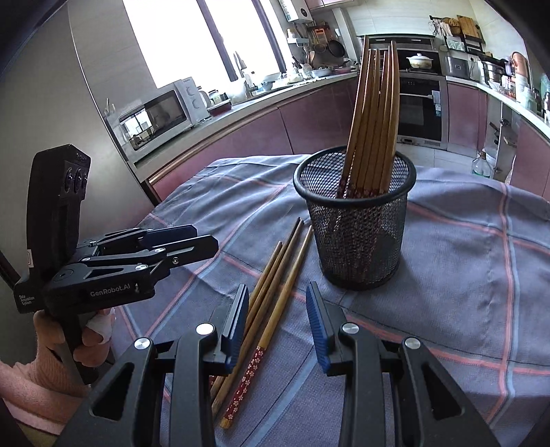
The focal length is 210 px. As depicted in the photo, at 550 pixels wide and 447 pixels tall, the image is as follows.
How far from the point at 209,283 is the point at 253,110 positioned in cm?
84.9

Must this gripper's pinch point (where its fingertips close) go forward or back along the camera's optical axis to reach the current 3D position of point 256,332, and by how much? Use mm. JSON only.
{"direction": "forward", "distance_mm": 43}

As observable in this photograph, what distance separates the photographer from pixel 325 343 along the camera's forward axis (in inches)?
2.88

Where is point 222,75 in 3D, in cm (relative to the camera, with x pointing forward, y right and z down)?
(127.2, -43.3, -130.3)

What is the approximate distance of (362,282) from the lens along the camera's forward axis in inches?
6.50

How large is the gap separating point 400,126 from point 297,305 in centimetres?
228.2

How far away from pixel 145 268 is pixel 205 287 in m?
0.13

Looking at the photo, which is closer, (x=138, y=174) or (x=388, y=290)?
(x=388, y=290)

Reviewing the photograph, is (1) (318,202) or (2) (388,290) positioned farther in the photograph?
(2) (388,290)

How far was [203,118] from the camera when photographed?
2.756 ft

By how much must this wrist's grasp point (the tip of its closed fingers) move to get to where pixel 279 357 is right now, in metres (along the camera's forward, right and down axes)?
(0.021, 0.002, 0.059)

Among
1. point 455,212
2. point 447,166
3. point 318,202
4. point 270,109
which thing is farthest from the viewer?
point 447,166

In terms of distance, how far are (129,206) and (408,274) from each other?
2.049 feet

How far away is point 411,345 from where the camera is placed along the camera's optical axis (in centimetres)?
6.2

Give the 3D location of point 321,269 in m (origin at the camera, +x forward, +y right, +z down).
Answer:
(0.199, 0.043, 0.029)

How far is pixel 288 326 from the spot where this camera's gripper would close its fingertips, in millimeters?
56

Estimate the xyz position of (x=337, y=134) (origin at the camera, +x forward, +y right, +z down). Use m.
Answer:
(1.472, 0.479, -0.814)

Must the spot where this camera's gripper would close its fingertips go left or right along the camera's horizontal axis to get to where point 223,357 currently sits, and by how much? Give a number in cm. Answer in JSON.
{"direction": "left", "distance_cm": 2.1}

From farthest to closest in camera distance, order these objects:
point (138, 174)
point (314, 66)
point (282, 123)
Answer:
point (314, 66), point (282, 123), point (138, 174)

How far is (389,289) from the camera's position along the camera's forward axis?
16.1cm

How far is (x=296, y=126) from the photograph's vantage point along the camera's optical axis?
1058mm

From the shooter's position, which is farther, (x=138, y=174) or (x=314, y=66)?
(x=314, y=66)

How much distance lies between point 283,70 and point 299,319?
238.4 cm

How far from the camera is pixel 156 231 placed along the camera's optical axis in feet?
0.60

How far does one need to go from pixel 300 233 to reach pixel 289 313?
0.10 metres

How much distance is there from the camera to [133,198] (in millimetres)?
482

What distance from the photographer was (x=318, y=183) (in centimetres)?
17.8
